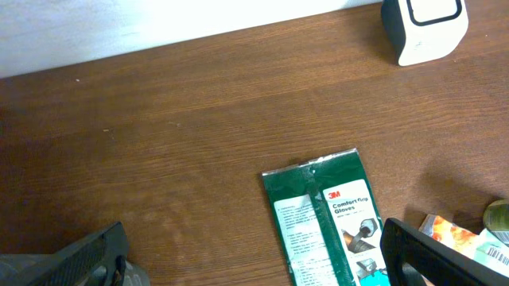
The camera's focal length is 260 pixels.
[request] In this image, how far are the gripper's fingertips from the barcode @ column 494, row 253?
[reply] about 14.3 in
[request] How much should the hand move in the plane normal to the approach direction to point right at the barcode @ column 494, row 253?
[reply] right: 11.1 in, down: 7.0 in
